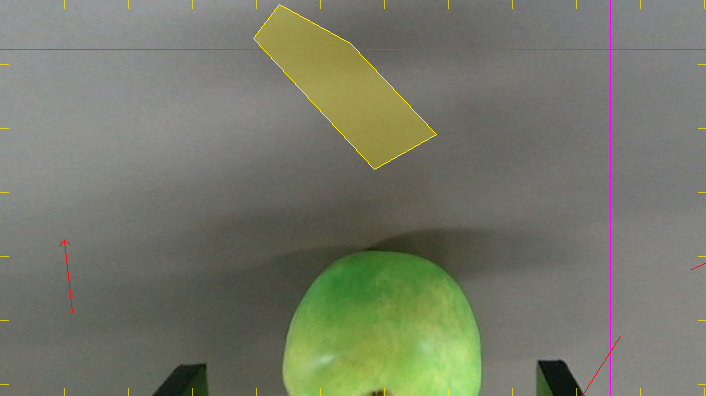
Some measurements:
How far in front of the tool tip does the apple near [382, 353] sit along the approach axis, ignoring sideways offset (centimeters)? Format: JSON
{"result_cm": 4.3}
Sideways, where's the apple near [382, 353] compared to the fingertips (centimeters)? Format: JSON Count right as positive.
{"right_cm": 0.1}
